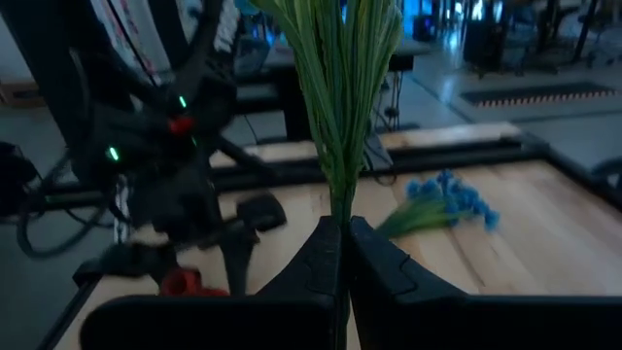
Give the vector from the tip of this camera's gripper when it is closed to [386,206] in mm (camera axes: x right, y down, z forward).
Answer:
(104, 29, 391)

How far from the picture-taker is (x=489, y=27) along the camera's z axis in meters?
3.754

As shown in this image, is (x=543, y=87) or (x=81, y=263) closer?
(x=81, y=263)

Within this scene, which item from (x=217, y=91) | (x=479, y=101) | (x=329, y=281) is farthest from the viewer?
(x=479, y=101)

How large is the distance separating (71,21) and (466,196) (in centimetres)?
59.2

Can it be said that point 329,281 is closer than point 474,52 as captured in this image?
Yes

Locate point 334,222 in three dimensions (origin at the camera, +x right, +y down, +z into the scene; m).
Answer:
(0.007, 0.014, 0.100)

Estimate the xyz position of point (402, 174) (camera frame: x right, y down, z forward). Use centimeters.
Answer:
(16.1, -0.3, 57.4)

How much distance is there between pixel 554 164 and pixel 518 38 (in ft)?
14.615

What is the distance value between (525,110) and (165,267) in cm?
331.6

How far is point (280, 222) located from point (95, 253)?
0.332 metres

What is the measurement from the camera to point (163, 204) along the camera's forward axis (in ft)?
0.918

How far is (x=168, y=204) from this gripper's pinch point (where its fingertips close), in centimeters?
22.2

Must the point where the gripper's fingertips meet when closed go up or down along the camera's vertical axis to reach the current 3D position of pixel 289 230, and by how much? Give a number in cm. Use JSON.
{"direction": "down", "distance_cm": 6.2}

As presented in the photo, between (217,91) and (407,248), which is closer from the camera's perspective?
(217,91)

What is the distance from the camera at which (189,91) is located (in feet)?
1.071

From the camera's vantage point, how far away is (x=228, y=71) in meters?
0.351

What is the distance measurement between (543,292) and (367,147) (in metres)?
0.370

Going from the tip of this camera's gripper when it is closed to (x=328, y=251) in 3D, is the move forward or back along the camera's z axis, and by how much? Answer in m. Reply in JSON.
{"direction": "back", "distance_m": 0.032}

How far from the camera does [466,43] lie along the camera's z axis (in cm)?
397.3

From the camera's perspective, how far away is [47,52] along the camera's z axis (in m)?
2.377

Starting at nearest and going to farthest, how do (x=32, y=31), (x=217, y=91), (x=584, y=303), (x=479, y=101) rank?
(x=584, y=303), (x=217, y=91), (x=32, y=31), (x=479, y=101)

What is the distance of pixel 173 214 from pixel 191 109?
112mm

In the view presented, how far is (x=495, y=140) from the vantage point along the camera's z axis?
0.619m

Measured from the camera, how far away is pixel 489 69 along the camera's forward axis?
390.2cm

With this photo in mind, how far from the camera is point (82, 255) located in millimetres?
477

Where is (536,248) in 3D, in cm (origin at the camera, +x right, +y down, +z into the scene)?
(28.3, 9.2, 39.8)
